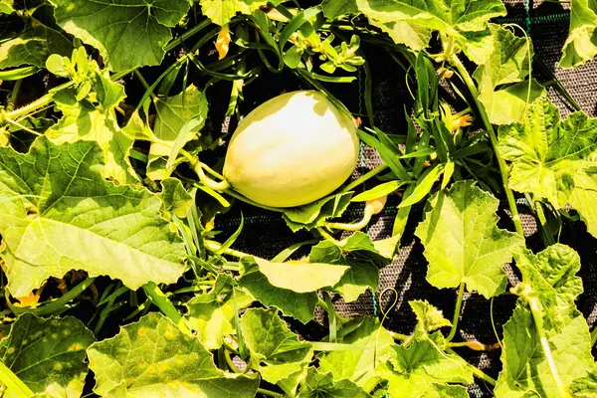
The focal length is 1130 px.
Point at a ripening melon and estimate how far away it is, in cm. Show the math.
Position in the image: (292, 150)
Endpoints: (225, 177), (354, 125)
Span in the image = √((354 - 225)² + (177 - 125)²) = 139 px
Physical span ≈ 17.6 cm
Depth = focal length × physical span / span in the image = 1130 × 17.6 / 139 = 143.1 cm
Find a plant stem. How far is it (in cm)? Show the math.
Position in the image: (492, 139)
Endpoints: (456, 54), (523, 235)
Span in the image = √((523 - 456)² + (235 - 54)²) = 193 px
Physical span ≈ 25.2 cm
Depth = focal length × physical span / span in the image = 1130 × 25.2 / 193 = 147.5 cm
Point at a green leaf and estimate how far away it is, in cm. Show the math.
Position in the image: (466, 240)
Endpoints: (450, 188), (486, 297)
Span in the image = √((486 - 450)² + (297 - 188)²) = 115 px
Physical span ≈ 14.5 cm
Depth = focal length × physical span / span in the image = 1130 × 14.5 / 115 = 142.5 cm
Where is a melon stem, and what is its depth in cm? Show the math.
Position in the image: (354, 225)
Endpoints: (327, 227), (373, 213)
Span in the image = √((373 - 327)² + (227 - 213)²) = 48 px
Physical span ≈ 6.3 cm
Depth = focal length × physical span / span in the image = 1130 × 6.3 / 48 = 148.3 cm
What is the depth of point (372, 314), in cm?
152.7
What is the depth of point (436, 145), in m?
1.466
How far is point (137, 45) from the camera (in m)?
1.393
